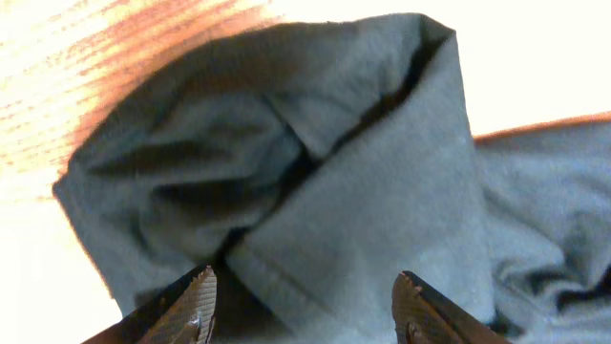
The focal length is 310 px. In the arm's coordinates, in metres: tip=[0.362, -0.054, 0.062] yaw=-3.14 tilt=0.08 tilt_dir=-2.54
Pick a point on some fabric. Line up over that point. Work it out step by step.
Fabric: at (283, 165)
Where the gripper would land: (295, 185)
Error right in the picture ≈ -0.007 m
Error up in the picture ≈ 0.009 m
Picture right, in the arm's axes = (cos(yaw), sin(yaw)) = (cos(-3.14), sin(-3.14)) = (-1.000, -0.002)
Picture up, in the arm's axes = (-sin(yaw), cos(yaw)) = (0.002, -1.000)
Move = error right × picture right + error up × picture up = -0.007 × (-1.000, -0.002) + 0.009 × (0.002, -1.000) = (0.007, -0.009) m
New position = tip + move = (0.362, -0.054) + (0.007, -0.009) = (0.369, -0.063) m
Length of the move = √(0.007² + (-0.009)²) = 0.011 m
Already lined up (within 0.02 m)? 0.011 < 0.02, so yes
